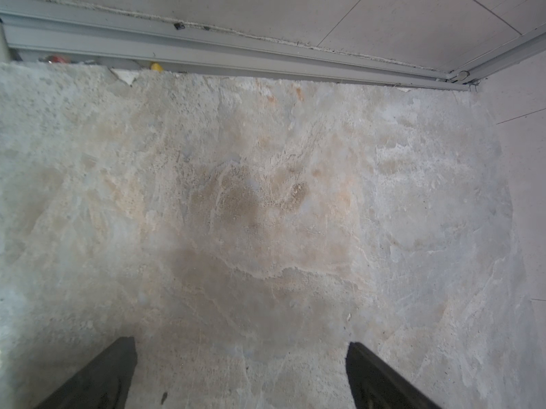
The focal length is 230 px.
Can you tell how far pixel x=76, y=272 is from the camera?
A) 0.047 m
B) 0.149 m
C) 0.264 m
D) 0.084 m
D) 0.084 m
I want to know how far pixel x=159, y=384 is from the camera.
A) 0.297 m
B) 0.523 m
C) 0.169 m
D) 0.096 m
D) 0.096 m
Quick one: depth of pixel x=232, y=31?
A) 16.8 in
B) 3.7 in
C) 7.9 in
C) 7.9 in
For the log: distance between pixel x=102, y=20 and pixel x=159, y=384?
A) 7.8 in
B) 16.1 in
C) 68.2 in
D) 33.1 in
A) 7.8 in
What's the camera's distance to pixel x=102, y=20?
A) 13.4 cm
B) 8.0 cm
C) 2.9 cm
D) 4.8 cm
A) 13.4 cm
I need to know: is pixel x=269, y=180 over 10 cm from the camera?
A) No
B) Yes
B) Yes
